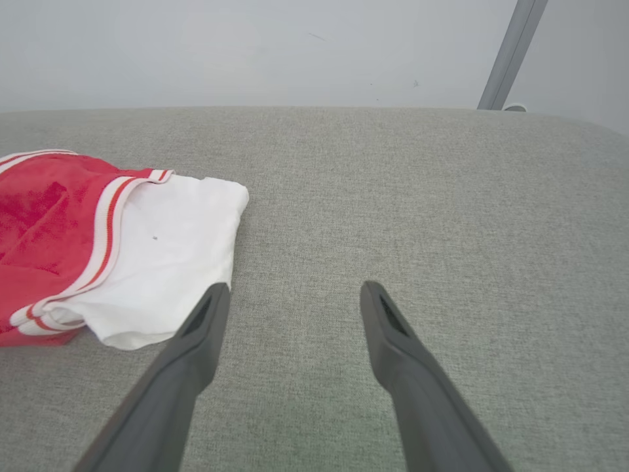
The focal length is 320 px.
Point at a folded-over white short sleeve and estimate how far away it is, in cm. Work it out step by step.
Location: (181, 215)
Edges: (102, 342), (223, 180)
Size in the image = sqrt((223 - 102)**2 + (342 - 180)**2) = 202 px
Physical size ~ 12.3 cm
Depth = focal length * physical size / size in the image = 320 * 12.3 / 202 = 19.5 cm
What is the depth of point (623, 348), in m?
0.173
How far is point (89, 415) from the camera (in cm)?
16.5
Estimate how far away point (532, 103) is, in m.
0.546
